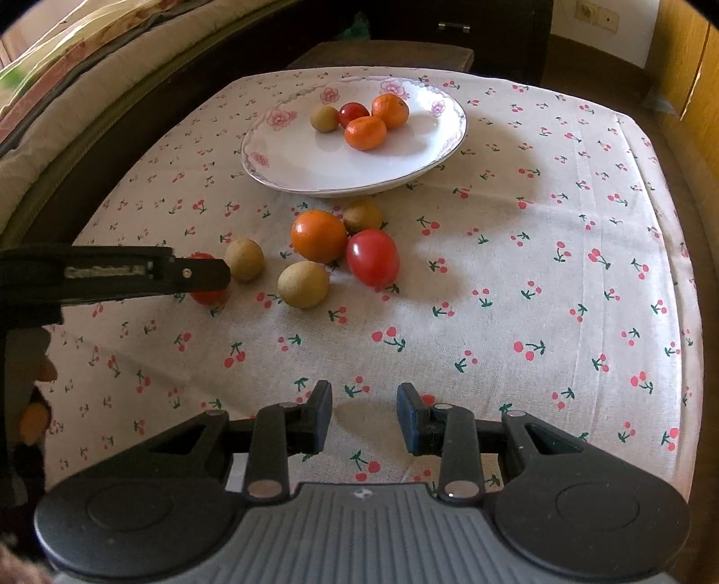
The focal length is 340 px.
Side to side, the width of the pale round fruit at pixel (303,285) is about 0.03 m.
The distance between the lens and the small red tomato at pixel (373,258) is 0.19 m.
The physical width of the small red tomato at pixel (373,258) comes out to 0.03 m.
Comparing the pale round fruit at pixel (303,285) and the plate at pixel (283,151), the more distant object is the plate.
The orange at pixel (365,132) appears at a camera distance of 0.24 m.
